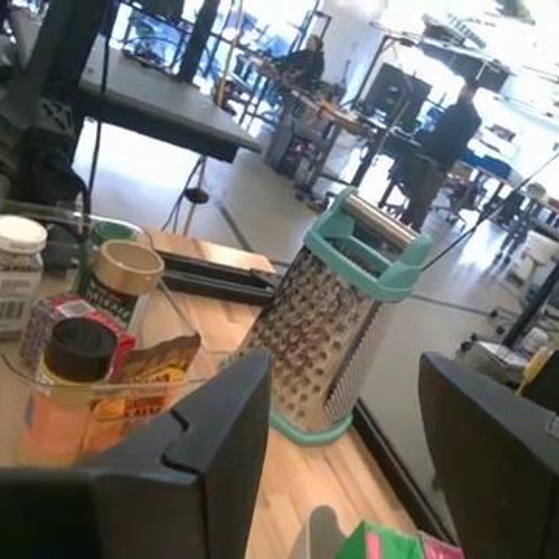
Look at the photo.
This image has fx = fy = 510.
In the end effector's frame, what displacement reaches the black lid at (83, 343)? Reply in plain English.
The fingertips will meet the black lid at (83, 343) after a gripper-frame move of 16.1 cm to the left, 10.1 cm down and 20.3 cm forward.

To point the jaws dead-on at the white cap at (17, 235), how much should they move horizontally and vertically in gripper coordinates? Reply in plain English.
Aligning the claw with the white cap at (17, 235) in the gripper frame takes 25.5 cm to the left and 5.5 cm down.

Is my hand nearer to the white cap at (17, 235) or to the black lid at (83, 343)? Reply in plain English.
Of the white cap at (17, 235) and the black lid at (83, 343), the one the claw is nearest to is the black lid.

